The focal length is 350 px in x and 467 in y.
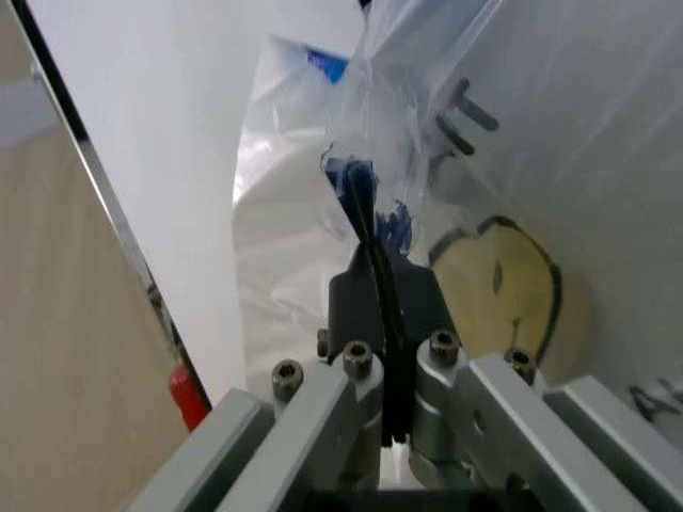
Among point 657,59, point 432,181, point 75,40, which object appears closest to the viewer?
point 657,59

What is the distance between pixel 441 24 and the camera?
24.1 cm

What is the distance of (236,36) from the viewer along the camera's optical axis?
41.5 cm

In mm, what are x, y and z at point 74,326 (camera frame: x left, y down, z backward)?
(1283, 250, -1671)

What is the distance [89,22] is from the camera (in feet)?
2.08

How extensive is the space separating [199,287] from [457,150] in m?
0.57

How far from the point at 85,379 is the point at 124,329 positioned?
236 millimetres

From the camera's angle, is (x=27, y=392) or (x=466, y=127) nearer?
(x=466, y=127)

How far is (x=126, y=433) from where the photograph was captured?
1757mm

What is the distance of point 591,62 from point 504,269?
0.397ft

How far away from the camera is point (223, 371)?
0.74 meters

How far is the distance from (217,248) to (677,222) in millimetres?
571

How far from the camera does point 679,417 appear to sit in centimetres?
22.7

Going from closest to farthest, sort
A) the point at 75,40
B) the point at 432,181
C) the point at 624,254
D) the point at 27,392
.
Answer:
the point at 624,254 < the point at 432,181 < the point at 75,40 < the point at 27,392

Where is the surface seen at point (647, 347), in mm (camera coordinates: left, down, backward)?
(-209, 45, -231)

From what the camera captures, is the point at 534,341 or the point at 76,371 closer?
the point at 534,341

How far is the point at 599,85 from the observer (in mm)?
195

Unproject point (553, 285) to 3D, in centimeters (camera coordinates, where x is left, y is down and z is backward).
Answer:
(-16.4, 1.5, -26.1)

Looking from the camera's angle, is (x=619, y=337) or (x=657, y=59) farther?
(x=619, y=337)

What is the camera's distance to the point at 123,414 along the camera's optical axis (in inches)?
69.18

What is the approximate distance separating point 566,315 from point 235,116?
409 mm

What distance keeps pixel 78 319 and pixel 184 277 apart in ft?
4.48

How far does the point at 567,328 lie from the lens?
0.868 feet
